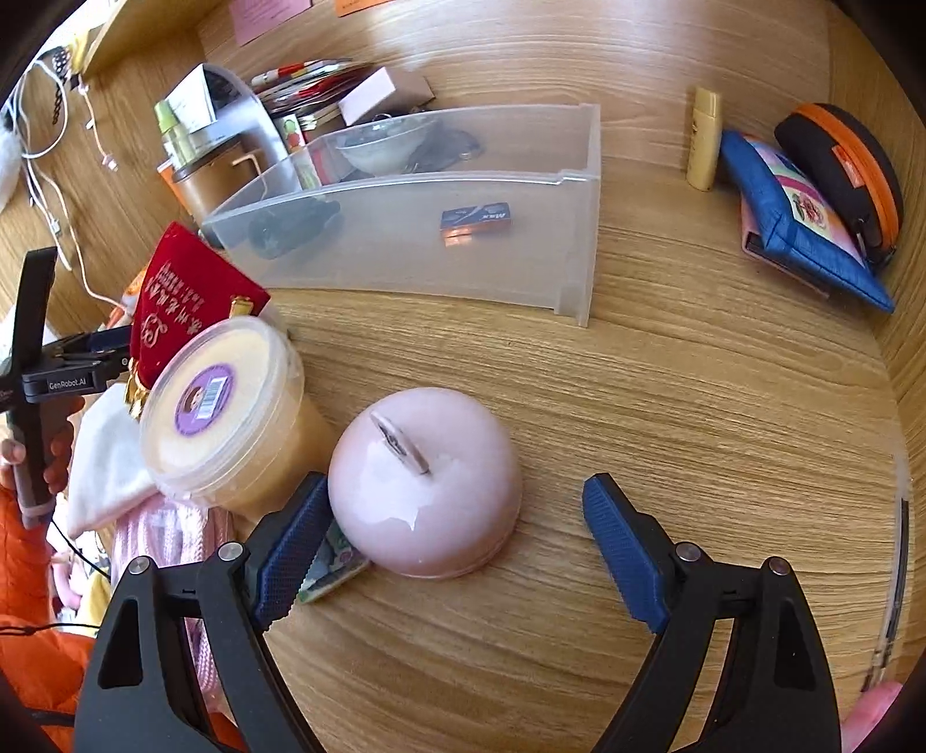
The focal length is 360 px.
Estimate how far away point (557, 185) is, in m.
0.114
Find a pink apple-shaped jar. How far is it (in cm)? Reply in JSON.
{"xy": [426, 474], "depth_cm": 9.3}
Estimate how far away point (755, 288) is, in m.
0.165
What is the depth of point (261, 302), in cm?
13.1
